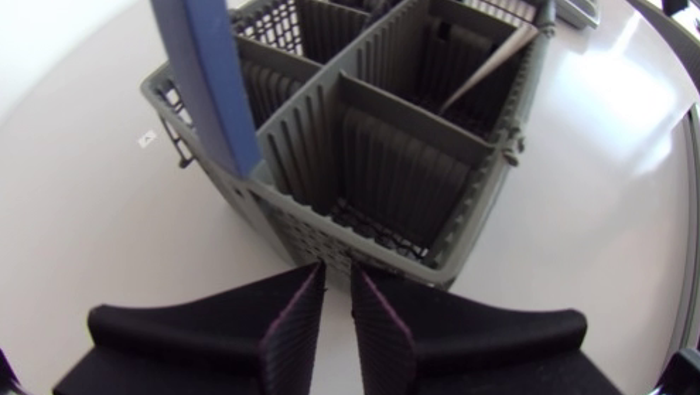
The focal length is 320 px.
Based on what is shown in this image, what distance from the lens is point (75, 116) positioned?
0.278m

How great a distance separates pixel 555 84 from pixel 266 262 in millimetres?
336

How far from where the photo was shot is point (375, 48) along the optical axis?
0.157 metres

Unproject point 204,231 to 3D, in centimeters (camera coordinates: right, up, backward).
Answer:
(-10.4, -2.5, -21.2)

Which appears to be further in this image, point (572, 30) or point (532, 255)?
point (572, 30)

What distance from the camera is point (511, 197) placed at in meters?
0.222

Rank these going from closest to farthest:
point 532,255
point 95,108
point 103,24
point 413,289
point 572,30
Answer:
point 413,289 → point 532,255 → point 95,108 → point 572,30 → point 103,24

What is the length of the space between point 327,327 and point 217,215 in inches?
4.35

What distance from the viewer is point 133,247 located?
0.205 meters

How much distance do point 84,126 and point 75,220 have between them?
128mm

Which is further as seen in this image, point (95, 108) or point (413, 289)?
point (95, 108)

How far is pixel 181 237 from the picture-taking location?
8.26 inches

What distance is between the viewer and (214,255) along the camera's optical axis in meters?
0.204

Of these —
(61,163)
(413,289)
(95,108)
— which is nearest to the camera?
(413,289)

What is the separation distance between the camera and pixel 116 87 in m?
0.296

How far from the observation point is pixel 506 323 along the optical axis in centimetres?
4.7

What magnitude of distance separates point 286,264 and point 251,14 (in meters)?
0.155

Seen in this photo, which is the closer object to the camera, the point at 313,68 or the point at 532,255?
the point at 313,68

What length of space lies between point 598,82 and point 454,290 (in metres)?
0.332

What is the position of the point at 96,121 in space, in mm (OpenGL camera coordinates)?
(-284, 83, -270)

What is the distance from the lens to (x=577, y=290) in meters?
0.186

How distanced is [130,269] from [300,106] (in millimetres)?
185

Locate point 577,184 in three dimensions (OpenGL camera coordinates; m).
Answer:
(0.197, 0.009, -0.226)
